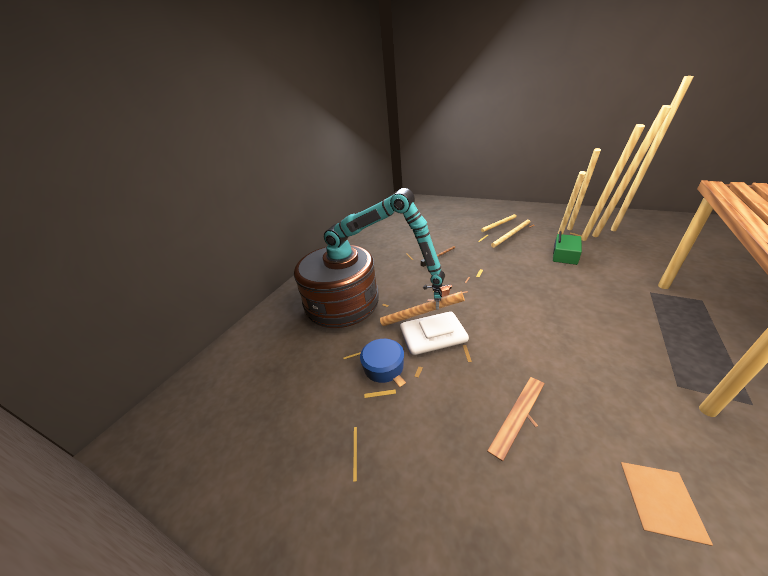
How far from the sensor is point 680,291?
2.277m

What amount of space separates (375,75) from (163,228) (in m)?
3.040

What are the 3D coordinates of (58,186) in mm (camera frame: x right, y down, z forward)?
(-1536, -479, 1441)

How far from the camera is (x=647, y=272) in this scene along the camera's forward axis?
249.7cm

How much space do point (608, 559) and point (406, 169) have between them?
4.238m

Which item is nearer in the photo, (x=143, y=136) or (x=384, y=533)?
(x=384, y=533)

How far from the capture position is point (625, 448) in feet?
4.749

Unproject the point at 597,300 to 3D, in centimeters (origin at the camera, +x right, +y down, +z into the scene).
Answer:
(159.9, 9.4, 228.8)

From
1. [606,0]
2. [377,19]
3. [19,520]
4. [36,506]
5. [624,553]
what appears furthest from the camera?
[377,19]

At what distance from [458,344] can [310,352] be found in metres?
1.028

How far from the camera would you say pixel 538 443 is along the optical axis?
150.5cm

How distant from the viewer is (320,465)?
4.997 feet

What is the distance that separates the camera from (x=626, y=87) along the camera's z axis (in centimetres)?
292.0

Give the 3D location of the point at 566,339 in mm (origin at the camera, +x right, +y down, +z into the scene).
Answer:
(1204, 340, 2016)

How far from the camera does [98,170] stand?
1.558 metres

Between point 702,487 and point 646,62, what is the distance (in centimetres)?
341.0

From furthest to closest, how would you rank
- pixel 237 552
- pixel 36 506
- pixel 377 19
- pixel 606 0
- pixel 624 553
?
1. pixel 377 19
2. pixel 606 0
3. pixel 237 552
4. pixel 624 553
5. pixel 36 506

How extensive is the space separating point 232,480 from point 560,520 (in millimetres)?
1493

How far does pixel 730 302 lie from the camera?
2138mm

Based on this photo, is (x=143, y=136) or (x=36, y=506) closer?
(x=36, y=506)

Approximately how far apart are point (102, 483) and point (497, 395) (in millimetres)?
2017

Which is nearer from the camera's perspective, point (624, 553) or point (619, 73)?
point (624, 553)

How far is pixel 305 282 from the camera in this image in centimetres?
208.7
